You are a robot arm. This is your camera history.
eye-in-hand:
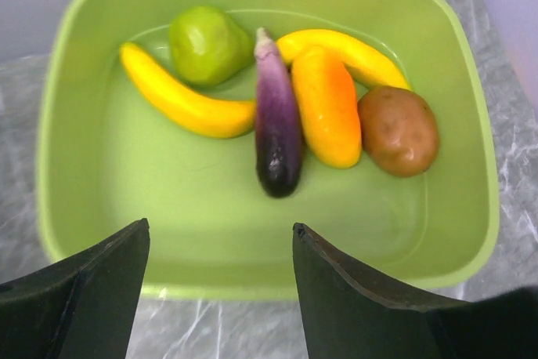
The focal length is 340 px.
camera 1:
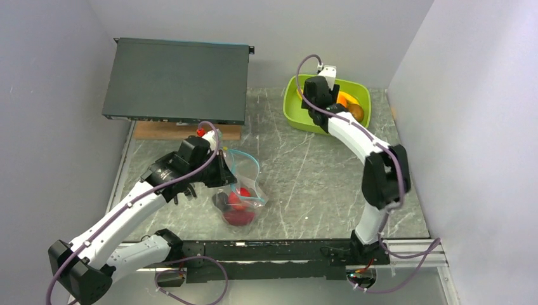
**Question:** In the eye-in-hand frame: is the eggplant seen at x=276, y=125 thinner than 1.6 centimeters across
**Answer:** No

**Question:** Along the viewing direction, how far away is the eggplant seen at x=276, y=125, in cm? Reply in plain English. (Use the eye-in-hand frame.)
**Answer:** Looking through the camera, the eggplant seen at x=276, y=125 is about 30.2 centimeters away.

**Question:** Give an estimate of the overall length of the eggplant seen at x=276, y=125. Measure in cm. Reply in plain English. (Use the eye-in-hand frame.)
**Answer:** Measured along its longest side, the eggplant seen at x=276, y=125 is about 14.5 centimeters.

